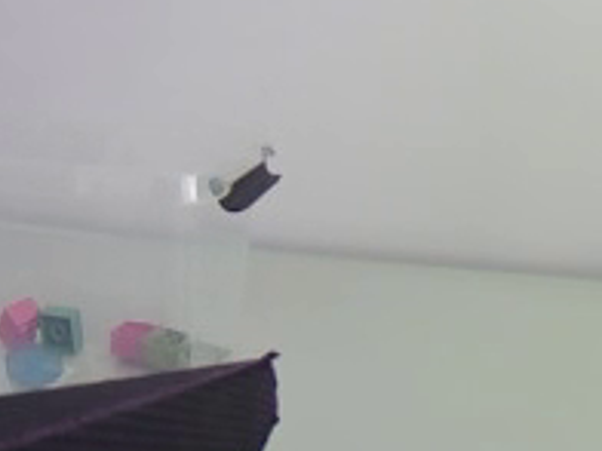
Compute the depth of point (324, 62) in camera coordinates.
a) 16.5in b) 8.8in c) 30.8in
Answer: c)
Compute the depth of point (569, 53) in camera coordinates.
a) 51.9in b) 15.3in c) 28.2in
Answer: c)
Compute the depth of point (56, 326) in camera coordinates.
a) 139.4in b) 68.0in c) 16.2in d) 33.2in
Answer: c)
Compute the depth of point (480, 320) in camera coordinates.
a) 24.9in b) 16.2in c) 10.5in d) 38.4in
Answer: a)
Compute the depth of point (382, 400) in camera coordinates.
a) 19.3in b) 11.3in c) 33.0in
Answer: a)
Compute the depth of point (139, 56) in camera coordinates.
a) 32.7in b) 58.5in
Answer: a)
